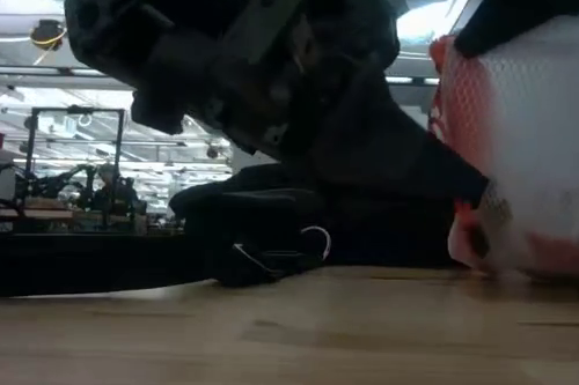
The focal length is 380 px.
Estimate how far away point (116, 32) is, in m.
0.239
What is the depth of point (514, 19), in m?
0.168
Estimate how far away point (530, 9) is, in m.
0.164
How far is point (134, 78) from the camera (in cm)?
26.2
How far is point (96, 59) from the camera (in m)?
0.245
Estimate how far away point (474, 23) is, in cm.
17.6
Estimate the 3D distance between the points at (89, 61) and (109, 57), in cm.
1.7
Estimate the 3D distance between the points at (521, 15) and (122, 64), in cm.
23.4
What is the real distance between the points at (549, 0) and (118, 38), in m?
0.243
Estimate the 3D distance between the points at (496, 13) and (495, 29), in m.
0.007
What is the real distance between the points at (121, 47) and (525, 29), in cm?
23.3
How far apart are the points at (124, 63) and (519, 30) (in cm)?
23.2
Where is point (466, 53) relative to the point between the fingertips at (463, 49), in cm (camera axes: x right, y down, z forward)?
0.0, 0.4, -0.3
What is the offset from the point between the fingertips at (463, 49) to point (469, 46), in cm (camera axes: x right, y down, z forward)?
0.1, 0.1, -0.5
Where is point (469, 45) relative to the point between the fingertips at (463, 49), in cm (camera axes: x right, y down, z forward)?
0.1, 0.0, -0.5
